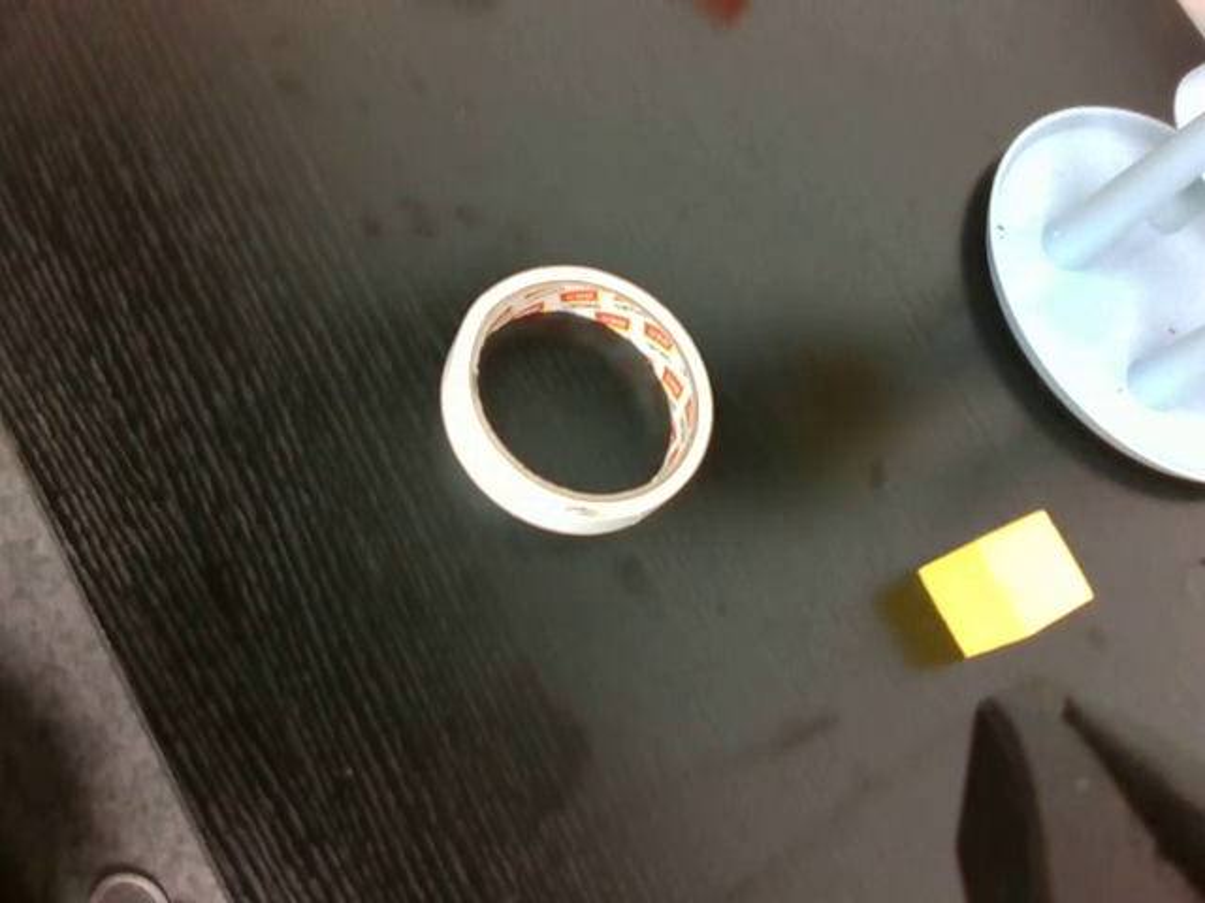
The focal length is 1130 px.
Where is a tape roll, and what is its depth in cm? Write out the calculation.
Location: (588, 292)
Edges: (475, 301), (671, 497)
Size in the image = sqrt((671 - 475)**2 + (497 - 301)**2) = 277 px
Real size ~ 8.8 cm
Depth = focal length * real size / size in the image = 1130 * 8.8 / 277 = 35.9 cm
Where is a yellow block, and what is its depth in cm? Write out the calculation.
Location: (998, 591)
Edges: (944, 617), (1070, 554)
Size in the image = sqrt((1070 - 944)**2 + (617 - 554)**2) = 141 px
Real size ~ 4.6 cm
Depth = focal length * real size / size in the image = 1130 * 4.6 / 141 = 36.9 cm
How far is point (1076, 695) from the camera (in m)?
0.412
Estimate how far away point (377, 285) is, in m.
0.368
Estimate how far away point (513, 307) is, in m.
0.372
